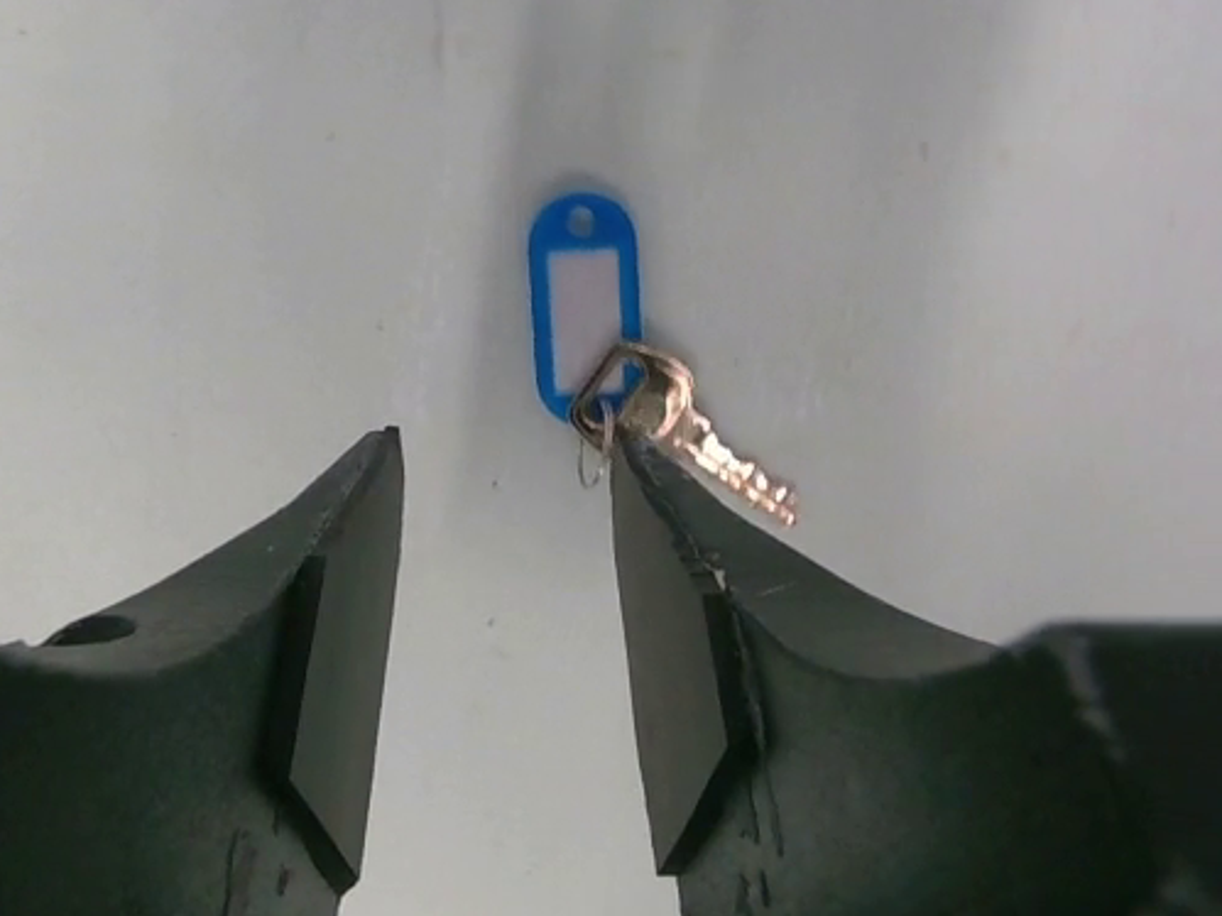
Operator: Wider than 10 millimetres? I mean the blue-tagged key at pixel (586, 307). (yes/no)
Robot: yes
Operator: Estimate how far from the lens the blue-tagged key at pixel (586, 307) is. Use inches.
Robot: That's 7.9 inches.
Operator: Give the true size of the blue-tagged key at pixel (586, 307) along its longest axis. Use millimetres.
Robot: Probably 37 millimetres.
